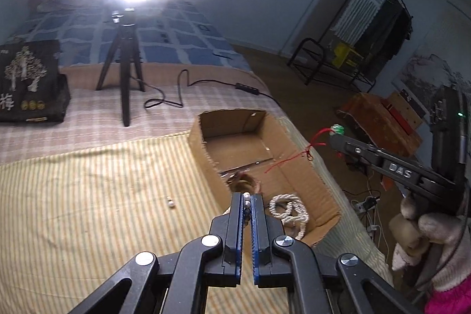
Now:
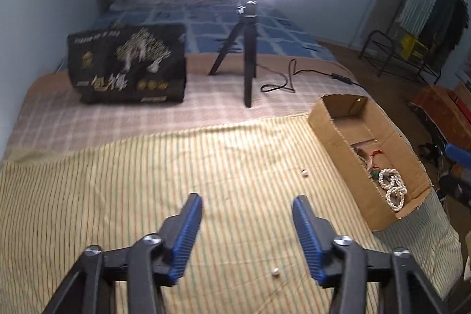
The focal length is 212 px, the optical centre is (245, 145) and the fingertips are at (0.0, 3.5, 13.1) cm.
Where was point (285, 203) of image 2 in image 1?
[145, 238]
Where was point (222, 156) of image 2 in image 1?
[86, 184]
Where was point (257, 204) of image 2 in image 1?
[114, 239]
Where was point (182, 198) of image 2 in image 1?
[48, 228]
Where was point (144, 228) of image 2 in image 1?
[21, 257]
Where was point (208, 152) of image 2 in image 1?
[74, 180]
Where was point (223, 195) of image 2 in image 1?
[83, 227]
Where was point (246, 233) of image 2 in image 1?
[103, 269]
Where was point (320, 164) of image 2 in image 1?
[193, 192]
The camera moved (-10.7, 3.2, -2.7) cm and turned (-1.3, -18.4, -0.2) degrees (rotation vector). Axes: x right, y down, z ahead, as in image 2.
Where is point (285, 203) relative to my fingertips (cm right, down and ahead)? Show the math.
Match in image 1: (145, 238)
Lens distortion: too large to triangulate
Estimated depth ~ 29.2 cm
Right of the camera ~ 5.8 cm
Down from the camera ~ 8.3 cm
From the fingertips = (right, down, depth) - fingertips = (5.8, 8.3, 29.2) - (0.0, 3.5, 13.1) = (5.8, 4.8, 16.1) cm
Between the fingers? no
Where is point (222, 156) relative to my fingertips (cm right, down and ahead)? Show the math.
Match in image 1: (86, 184)
Lens distortion: too large to triangulate
Estimated depth ~ 32.3 cm
Right of the camera = (x - centre x) * depth / focal length = (222 - 245) * 32.3 / 212 = -3.5 cm
Down from the camera = (y - centre y) * depth / focal length = (156 - 145) * 32.3 / 212 = 1.7 cm
From the fingertips = (right, down, depth) - fingertips = (-3.5, 1.7, 32.3) - (0.0, 3.5, 13.1) = (-3.5, -1.8, 19.2) cm
Between the fingers? no
